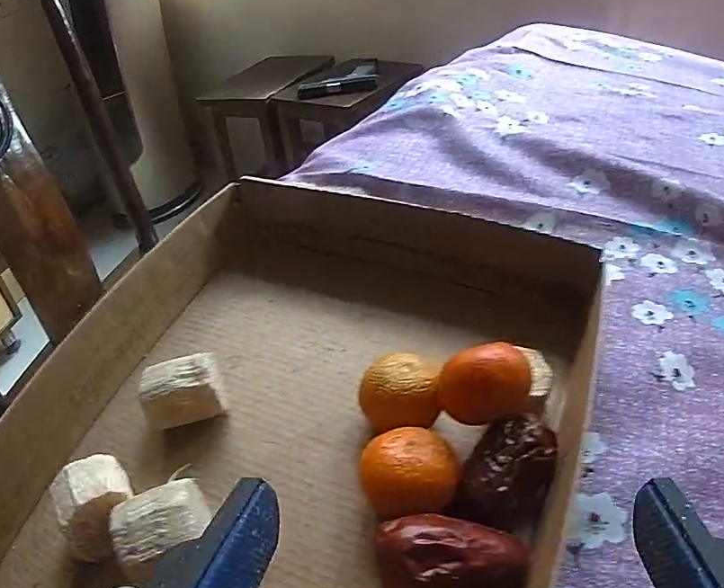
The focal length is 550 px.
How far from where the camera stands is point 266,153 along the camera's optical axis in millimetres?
1487

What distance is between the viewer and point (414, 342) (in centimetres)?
25.2

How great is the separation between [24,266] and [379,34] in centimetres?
119.8

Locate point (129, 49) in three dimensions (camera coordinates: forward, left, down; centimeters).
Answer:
(156.8, 78.0, -79.1)

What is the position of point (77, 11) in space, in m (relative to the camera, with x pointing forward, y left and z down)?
(1.418, 0.932, -0.889)

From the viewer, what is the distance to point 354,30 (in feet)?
4.94

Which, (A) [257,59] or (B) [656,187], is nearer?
(B) [656,187]

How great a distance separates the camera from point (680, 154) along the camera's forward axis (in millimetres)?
388

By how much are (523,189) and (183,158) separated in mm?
1823

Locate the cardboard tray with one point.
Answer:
[581,378]

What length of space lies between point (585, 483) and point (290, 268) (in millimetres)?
186

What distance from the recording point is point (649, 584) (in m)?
0.16

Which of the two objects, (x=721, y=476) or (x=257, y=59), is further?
(x=257, y=59)

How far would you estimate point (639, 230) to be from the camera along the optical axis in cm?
30.6

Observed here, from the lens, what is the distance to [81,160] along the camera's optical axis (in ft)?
5.91

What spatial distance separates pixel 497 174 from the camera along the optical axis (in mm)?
373

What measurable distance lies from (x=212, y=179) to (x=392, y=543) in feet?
6.73

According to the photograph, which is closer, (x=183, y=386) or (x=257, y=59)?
(x=183, y=386)
